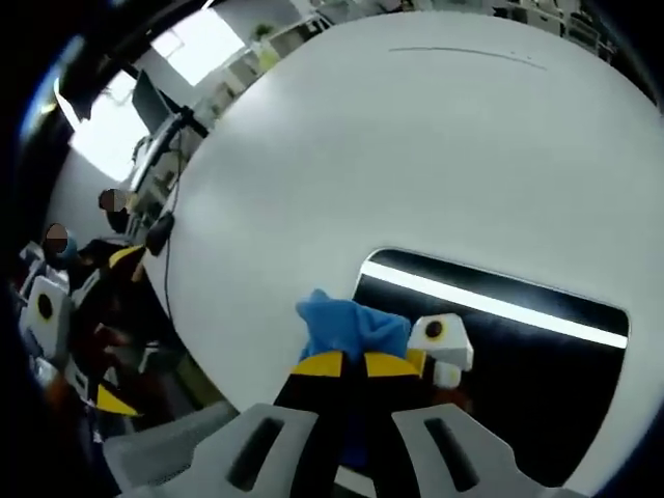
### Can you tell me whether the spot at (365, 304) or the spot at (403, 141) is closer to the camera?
That would be the spot at (365, 304).

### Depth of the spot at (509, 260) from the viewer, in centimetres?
Approximately 11.2cm.

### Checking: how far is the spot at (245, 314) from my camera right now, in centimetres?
I'd say 17.9cm.

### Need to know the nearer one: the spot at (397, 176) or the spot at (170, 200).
The spot at (397, 176) is closest.

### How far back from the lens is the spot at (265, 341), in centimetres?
Close to 16.2cm.

